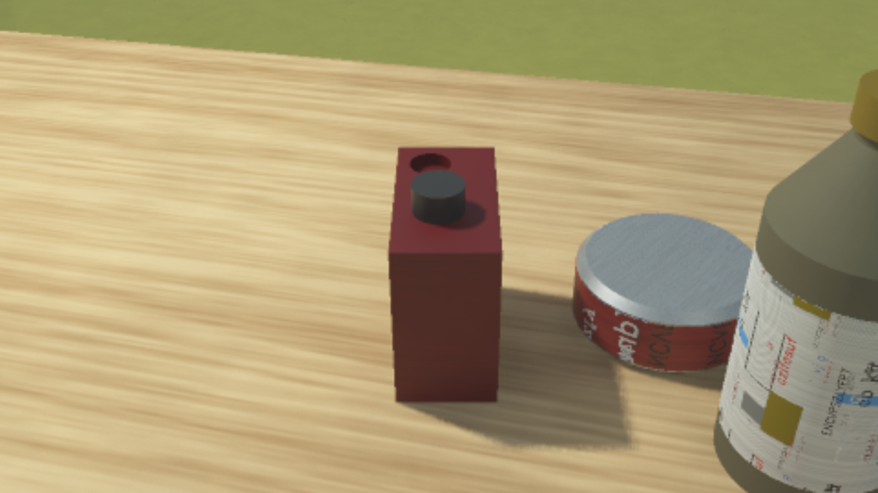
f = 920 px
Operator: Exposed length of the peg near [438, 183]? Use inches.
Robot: 0.5 in
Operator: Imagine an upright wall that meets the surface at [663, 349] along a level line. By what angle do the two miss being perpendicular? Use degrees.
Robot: 90°
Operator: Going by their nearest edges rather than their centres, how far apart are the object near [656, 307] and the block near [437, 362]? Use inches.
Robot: 1.5 in
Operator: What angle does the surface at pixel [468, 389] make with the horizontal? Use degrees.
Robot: 90°
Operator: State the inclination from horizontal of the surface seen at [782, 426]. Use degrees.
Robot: 90°
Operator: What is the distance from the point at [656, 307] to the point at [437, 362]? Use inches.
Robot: 3.8 in
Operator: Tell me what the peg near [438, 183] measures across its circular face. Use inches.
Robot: 0.9 in
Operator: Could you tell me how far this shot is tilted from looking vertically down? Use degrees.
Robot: 55°
